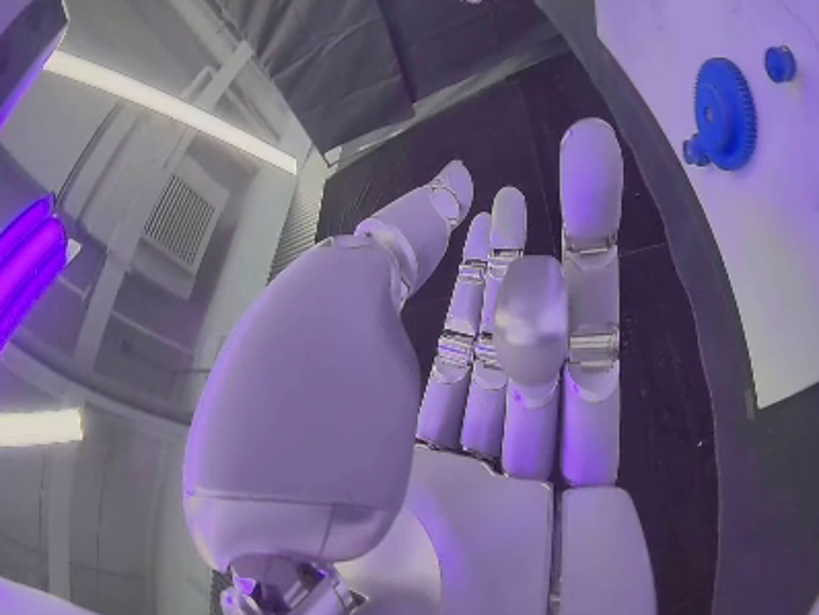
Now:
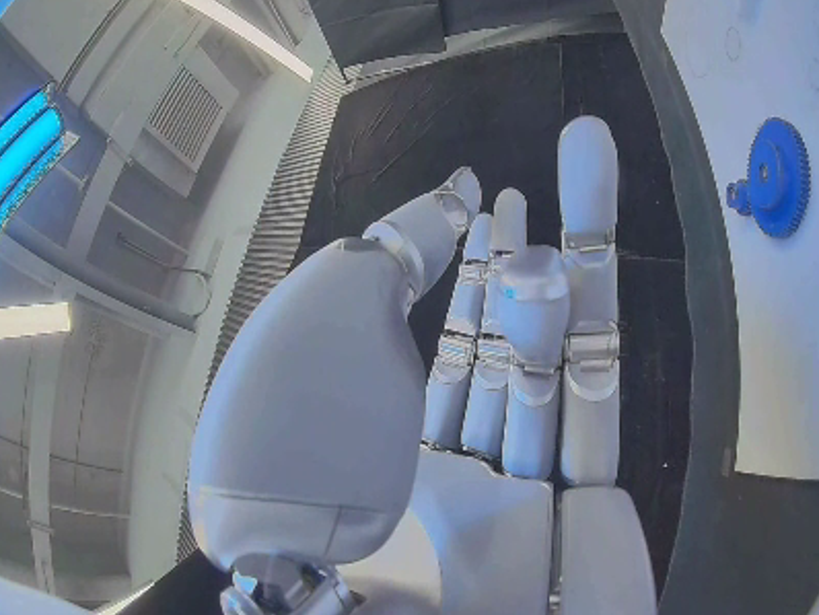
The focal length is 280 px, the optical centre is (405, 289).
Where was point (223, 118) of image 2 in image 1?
[216, 219]
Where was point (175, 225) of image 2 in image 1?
[179, 328]
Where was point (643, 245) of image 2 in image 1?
[632, 240]
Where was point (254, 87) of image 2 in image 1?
[243, 187]
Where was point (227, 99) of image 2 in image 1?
[218, 201]
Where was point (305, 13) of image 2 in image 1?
[282, 109]
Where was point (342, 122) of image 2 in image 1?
[329, 203]
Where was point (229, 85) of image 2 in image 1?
[219, 187]
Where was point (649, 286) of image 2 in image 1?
[644, 277]
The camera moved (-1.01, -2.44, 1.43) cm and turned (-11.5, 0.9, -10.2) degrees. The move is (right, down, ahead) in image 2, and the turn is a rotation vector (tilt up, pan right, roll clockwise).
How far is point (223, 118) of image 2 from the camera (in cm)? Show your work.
In image 1: (216, 219)
Lens distortion: too large to triangulate
Depth ≈ 164.5 cm
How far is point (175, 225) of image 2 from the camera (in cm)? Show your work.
In image 1: (179, 328)
Lens distortion: too large to triangulate
Depth ≈ 149.1 cm
